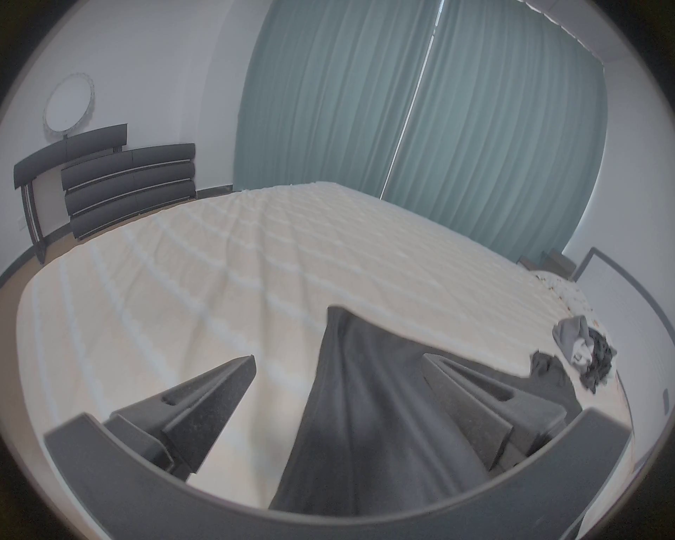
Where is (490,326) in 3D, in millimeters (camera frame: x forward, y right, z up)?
(305, 324, -118)

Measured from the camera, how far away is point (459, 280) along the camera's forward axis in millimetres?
439

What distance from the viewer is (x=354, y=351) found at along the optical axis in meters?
0.189

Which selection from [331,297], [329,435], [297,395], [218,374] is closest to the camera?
[218,374]

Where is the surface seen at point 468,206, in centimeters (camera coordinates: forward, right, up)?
(116.3, 100.6, 48.6)

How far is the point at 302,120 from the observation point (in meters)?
1.302

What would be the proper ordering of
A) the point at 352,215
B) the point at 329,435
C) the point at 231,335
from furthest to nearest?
the point at 352,215
the point at 231,335
the point at 329,435

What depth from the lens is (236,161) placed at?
68.45 inches

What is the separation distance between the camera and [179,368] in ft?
0.417

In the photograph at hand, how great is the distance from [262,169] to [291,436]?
211.1 cm

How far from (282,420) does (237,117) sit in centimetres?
238.9

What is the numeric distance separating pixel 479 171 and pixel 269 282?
1.548 metres

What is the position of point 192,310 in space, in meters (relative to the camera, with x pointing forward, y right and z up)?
(0.183, -0.172, -0.048)

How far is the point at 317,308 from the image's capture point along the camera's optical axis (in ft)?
0.803

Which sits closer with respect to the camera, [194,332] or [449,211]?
[194,332]

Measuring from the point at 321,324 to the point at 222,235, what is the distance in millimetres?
275

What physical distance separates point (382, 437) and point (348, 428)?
0.104 ft

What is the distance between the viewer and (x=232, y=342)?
17.1cm

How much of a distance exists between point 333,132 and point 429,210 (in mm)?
999

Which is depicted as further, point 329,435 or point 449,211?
point 449,211

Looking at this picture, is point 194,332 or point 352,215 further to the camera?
point 352,215

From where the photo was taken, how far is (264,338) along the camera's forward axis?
7.30 inches

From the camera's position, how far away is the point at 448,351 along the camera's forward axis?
0.766 ft
